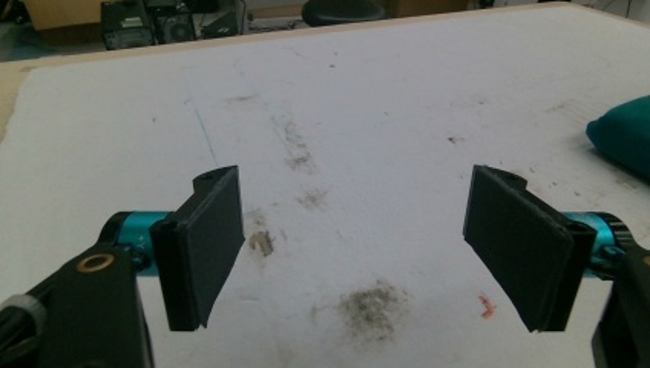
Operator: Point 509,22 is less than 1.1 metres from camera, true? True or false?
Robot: true
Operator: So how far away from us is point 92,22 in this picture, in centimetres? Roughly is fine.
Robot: 175
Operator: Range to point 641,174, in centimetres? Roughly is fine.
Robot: 23
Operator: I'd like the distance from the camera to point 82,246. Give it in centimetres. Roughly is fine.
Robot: 17
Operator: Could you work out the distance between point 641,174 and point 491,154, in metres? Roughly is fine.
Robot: 0.10
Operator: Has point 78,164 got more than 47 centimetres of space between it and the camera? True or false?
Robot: false
